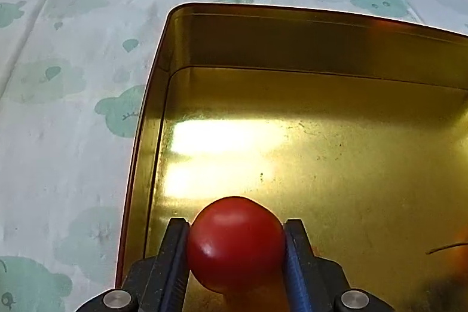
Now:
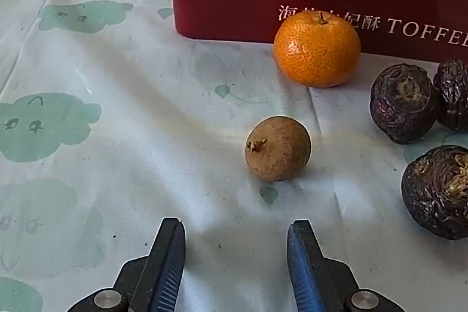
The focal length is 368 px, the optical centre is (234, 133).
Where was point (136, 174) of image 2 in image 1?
out of view
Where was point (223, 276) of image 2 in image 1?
out of view
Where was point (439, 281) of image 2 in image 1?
out of view
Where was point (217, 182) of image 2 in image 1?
out of view
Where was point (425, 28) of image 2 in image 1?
out of view
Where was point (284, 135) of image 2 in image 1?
out of view
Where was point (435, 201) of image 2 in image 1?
out of view
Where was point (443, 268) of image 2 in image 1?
out of view
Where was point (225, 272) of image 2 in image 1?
out of view
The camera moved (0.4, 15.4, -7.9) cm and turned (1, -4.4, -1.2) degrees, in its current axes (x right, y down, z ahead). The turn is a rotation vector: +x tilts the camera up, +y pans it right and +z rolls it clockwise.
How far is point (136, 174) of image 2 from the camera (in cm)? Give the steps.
Same point in image 1: out of view, so can't triangulate
Estimated depth ≈ 14.6 cm
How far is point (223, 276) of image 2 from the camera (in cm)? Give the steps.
Same point in image 1: out of view, so can't triangulate
Estimated depth ≈ 12.0 cm
